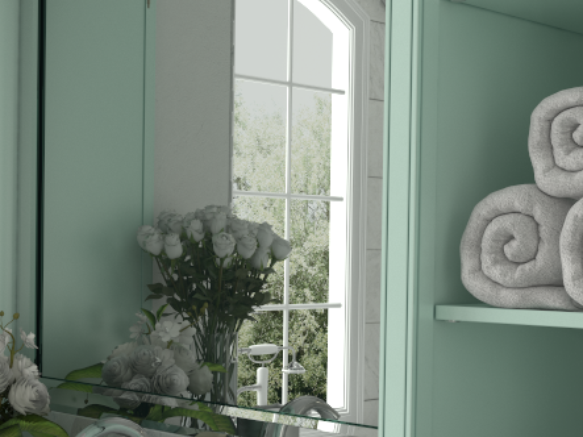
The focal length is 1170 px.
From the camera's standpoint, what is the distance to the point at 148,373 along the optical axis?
2500 millimetres

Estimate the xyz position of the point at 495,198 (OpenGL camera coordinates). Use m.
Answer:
(0.25, 0.02, -1.49)

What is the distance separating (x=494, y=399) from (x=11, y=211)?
154cm

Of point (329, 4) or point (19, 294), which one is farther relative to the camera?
point (19, 294)

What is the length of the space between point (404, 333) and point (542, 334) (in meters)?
0.31

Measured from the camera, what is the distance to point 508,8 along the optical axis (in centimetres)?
163

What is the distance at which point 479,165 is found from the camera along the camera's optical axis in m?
1.62

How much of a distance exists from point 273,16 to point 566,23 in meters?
0.71

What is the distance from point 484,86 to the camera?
1631 millimetres

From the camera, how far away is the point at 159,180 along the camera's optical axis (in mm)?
2493

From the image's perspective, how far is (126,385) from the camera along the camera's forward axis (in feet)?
8.35

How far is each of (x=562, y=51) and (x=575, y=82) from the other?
56 millimetres

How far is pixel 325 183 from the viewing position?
2.18 m

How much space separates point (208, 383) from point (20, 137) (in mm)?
856

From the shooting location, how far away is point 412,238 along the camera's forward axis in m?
1.51

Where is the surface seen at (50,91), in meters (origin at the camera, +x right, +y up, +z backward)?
(-0.58, 0.31, -2.76)

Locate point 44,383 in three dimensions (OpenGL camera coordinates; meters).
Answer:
(-0.59, -0.39, -2.73)

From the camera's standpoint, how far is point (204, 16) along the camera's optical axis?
2.41 m

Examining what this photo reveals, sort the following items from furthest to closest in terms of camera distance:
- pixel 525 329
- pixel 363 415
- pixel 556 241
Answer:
pixel 363 415 > pixel 525 329 > pixel 556 241

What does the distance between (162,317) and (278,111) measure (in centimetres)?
53

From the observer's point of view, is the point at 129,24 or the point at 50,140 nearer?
the point at 129,24

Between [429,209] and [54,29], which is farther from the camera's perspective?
[54,29]

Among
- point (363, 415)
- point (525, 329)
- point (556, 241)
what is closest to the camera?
point (556, 241)
